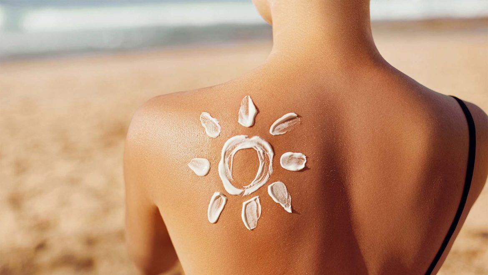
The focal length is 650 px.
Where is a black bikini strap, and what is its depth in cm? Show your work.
Position in the image: (466, 183)
Edges: (428, 274), (465, 104)
Size in the image = √((465 - 428)² + (274 - 104)²) = 174 px
Real size ≈ 18.5 cm
Distance = focal length × real size / size in the image = 650 × 18.5 / 174 = 69.1 cm
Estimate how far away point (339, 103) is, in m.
0.653
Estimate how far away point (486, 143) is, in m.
0.701
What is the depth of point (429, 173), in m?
0.666
